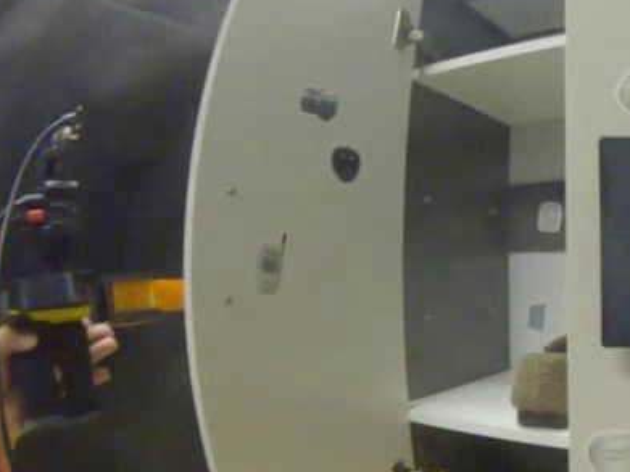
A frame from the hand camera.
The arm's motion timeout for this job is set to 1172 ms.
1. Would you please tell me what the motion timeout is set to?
1172 ms
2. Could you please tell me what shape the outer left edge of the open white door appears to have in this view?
A gently curved arc
3. What's the distance to the spot at pixel (x=295, y=379) from the camera position? (Unit: cm)
46.5cm.
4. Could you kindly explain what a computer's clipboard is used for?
It temporarily holds copied or cut data so that it can be pasted elsewhere.
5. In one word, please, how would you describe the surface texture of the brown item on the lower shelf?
Fuzzy
6. Is the camera more than 130cm away from the shoe cabinet at (x=498, y=79)? (yes/no)
No.
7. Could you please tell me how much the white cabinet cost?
Sorry, I can't tell its price.
